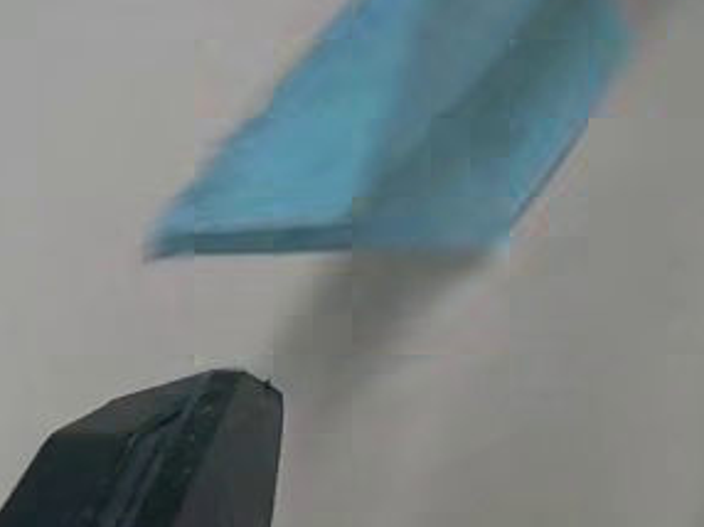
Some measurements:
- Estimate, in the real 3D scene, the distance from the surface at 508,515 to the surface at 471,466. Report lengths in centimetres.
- 1.1 centimetres.
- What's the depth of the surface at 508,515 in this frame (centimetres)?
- 15.7 centimetres.
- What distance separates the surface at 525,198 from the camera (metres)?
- 0.200 metres.
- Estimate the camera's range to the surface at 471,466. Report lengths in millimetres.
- 164 millimetres.
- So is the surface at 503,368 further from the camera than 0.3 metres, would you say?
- No.
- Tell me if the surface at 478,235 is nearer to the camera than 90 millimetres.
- No.
